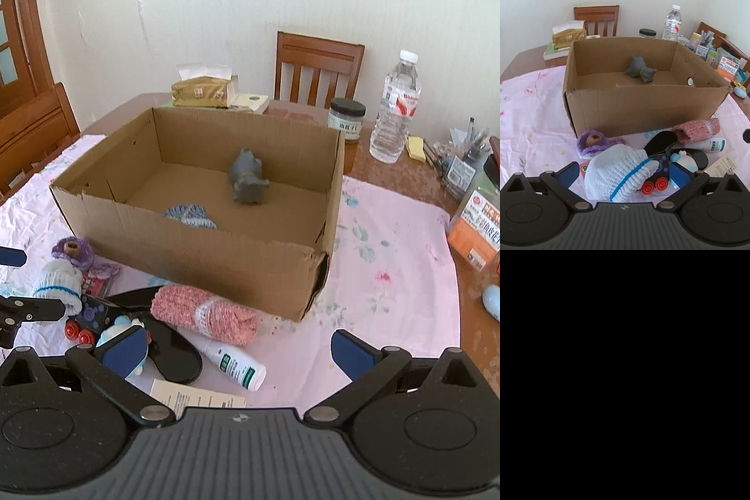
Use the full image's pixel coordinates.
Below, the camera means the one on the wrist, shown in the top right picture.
The pink flowered cloth at (530,123) sits 25 centimeters from the camera.
The white bottle at (714,144) sits 23 centimeters from the camera.
The spot at pixel (548,165) sits 20 centimeters from the camera.
The cardboard box at (638,107) sits 20 centimeters from the camera.
The toy car at (655,183) sits 18 centimeters from the camera.
The grey animal toy at (641,70) sits 34 centimeters from the camera.
The image puts the pink knitted roll at (697,131) at a depth of 20 centimeters.
